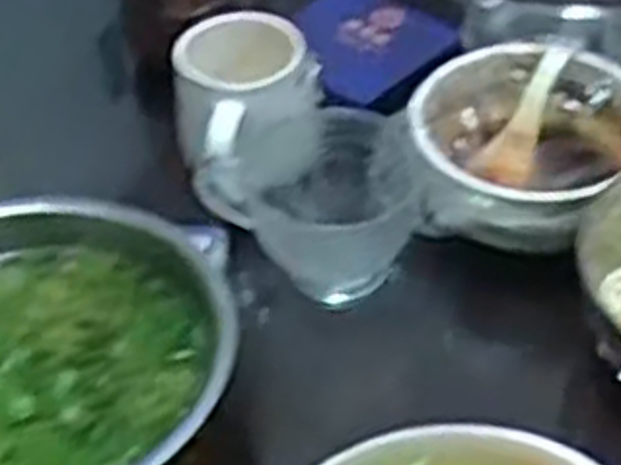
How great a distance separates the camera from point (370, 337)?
0.857m

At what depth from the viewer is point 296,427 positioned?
871 mm

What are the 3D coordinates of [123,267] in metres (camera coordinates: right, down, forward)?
(-0.109, 0.021, 0.778)

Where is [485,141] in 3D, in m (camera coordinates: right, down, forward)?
(0.113, -0.059, 0.814)

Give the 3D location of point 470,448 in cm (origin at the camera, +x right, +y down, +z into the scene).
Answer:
(7.4, 10.0, 58.3)

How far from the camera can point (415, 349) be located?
86.7cm

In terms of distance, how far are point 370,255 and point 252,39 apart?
7.03 inches

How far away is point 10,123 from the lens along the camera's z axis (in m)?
1.808

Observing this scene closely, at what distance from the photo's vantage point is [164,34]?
0.929 m

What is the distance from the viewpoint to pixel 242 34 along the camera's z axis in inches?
33.79

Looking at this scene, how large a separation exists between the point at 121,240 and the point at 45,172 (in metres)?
1.135

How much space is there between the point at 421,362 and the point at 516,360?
67 millimetres

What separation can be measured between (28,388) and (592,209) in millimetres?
336

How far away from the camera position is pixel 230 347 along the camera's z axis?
0.664 m

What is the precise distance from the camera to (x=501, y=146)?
818mm

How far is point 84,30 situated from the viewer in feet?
5.405
